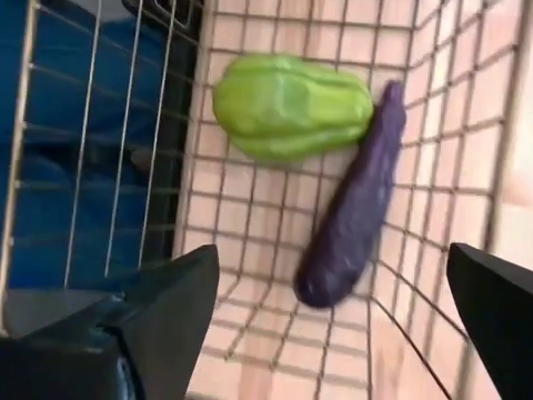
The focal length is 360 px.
Give me the width of the green pepper, please.
[A] 65 mm
[B] 110 mm
Answer: A
Tell me which is bigger: the eggplant located at (x=339, y=250) or the green pepper.
[A] the eggplant
[B] the green pepper
Answer: A
Grasp planning: width of the eggplant located at (x=339, y=250)?
[A] 35 mm
[B] 60 mm
Answer: A
